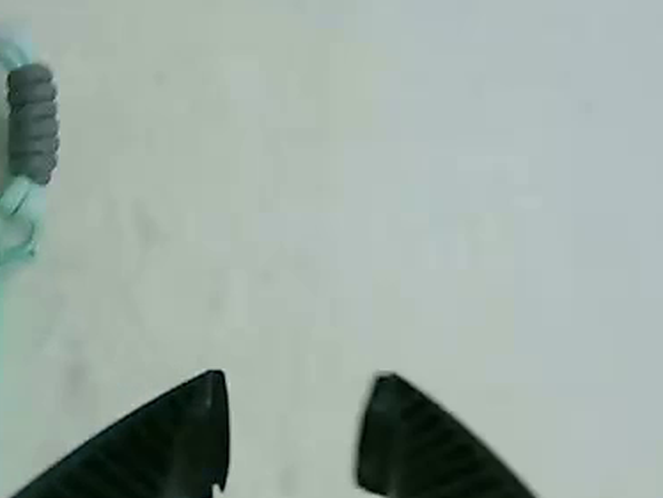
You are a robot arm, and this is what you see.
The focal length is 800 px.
**Question:** Find the real distance, not the image one, between the spot at pixel [302, 277] and the spot at pixel [559, 38].
**Answer:** I get 18.9 cm.

**Question:** How far back from the lens is the spot at pixel [343, 243]?
**Answer:** Maybe 31.3 cm.

**Question:** Which is farther away in this picture, the spot at pixel [601, 73] or the spot at pixel [302, 277]?
**Answer:** That would be the spot at pixel [601, 73].

**Question:** The spot at pixel [343, 243] is how far from the spot at pixel [601, 73]?
**Answer:** I get 17.0 cm.

